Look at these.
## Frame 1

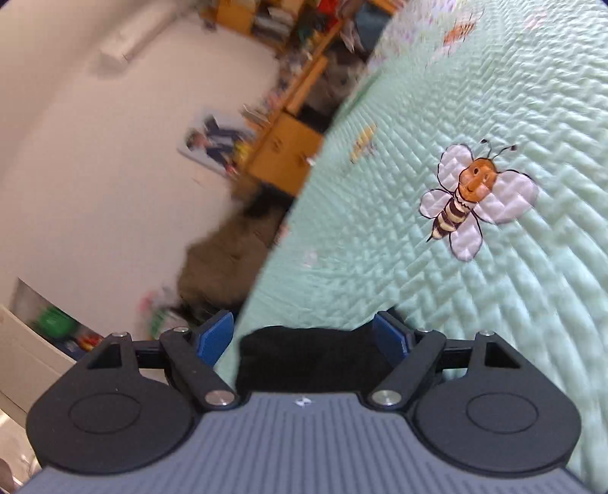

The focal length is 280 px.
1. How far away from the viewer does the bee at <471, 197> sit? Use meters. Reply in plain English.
Close to 0.2 meters.
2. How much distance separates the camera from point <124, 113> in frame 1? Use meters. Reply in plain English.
Point <124, 113> in frame 1 sits about 1.7 meters away.
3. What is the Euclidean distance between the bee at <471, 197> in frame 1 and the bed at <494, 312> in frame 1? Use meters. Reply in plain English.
It's about 0.1 meters.
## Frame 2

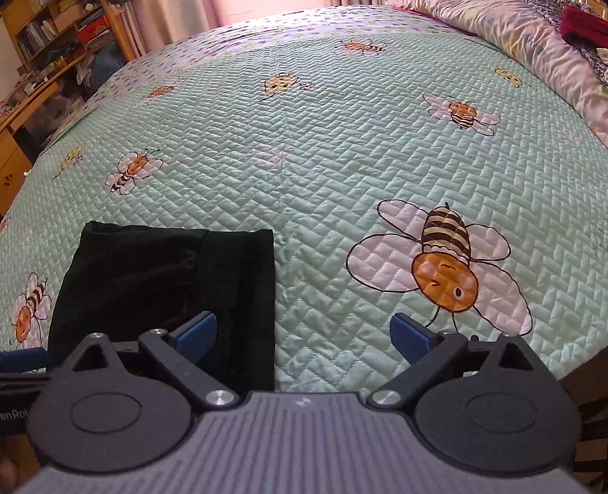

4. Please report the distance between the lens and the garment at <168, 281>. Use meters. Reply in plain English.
I'd say 0.2 meters.
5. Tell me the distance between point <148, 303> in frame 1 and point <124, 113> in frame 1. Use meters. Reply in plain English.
Looks like 1.4 meters.
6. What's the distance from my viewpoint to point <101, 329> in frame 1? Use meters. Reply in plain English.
1.5 meters.
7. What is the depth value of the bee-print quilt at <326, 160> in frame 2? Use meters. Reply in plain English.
It's about 0.4 meters away.
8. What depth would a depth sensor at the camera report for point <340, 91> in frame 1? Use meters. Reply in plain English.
Looks like 1.9 meters.
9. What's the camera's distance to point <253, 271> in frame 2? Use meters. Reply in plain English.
0.3 meters, roughly.
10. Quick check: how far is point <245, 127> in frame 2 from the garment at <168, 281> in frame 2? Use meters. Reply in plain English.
Close to 0.3 meters.
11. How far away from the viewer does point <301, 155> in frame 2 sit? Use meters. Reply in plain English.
Looks like 0.4 meters.
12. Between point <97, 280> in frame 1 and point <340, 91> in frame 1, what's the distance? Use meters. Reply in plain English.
2.2 meters
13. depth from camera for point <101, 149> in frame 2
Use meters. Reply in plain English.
Approximately 0.5 meters.
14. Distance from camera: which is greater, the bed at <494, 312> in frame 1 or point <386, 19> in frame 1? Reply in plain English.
I think point <386, 19> in frame 1.
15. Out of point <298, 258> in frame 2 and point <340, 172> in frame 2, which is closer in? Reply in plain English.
Pretty sure it's point <298, 258> in frame 2.
